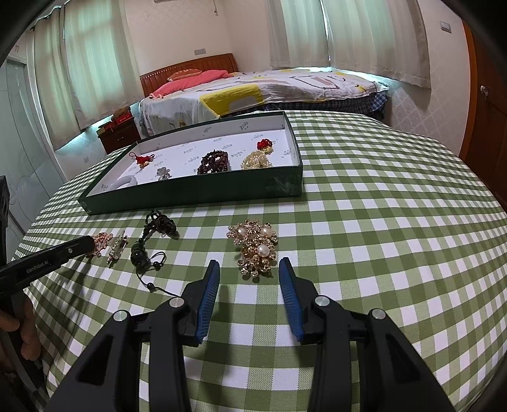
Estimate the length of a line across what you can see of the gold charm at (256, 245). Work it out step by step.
Actual size ≈ 3.1 cm
Endpoints: (240, 252), (277, 238)
Size in the image = sqrt((277 - 240)^2 + (252 - 238)^2) = 40 px
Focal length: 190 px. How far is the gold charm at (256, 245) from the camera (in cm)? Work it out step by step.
Depth = focal length * actual size / size in the image = 190 * 3.1 / 40 = 14.7 cm
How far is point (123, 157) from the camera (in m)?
0.330
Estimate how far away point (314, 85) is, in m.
0.727
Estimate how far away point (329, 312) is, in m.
0.068
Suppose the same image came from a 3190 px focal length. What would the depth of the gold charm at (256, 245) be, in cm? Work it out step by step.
Depth = focal length * actual size / size in the image = 3190 * 3.1 / 40 = 247.2 cm
